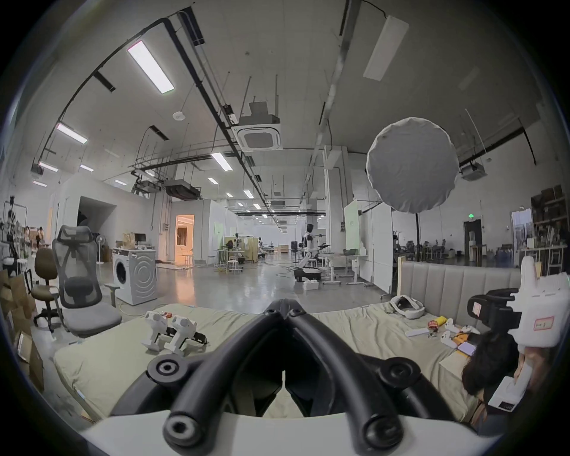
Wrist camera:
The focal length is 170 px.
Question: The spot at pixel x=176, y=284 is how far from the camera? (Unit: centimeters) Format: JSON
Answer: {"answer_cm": 347.8}

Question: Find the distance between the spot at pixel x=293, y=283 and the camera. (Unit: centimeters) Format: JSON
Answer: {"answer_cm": 433.8}

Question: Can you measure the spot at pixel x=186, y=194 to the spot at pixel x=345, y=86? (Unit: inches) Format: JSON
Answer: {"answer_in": 282.5}

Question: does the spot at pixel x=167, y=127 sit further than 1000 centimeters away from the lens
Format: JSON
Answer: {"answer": false}

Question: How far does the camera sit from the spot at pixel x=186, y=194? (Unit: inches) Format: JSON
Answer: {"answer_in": 256.2}

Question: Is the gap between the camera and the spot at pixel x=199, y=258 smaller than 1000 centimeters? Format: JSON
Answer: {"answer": true}

